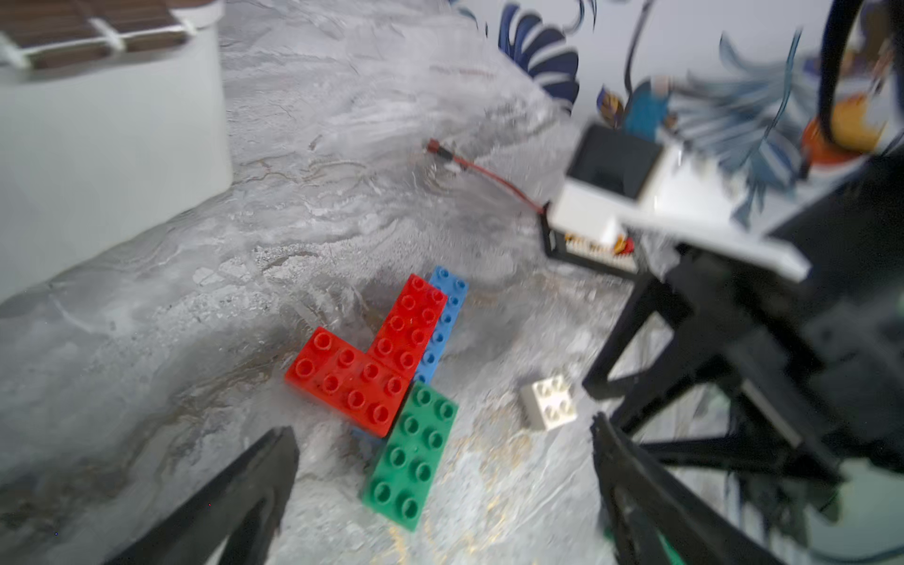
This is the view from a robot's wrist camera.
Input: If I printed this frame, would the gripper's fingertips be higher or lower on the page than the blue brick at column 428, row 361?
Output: The gripper's fingertips are lower in the frame.
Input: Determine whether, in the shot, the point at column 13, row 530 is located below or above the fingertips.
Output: The point at column 13, row 530 appears below the fingertips in the shot.
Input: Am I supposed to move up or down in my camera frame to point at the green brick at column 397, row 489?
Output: Down.
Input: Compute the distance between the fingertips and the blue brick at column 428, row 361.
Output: It's 12.1 cm.
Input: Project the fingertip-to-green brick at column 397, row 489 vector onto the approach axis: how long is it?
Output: Roughly 3.4 cm.
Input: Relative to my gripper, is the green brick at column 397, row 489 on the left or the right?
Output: The answer is left.
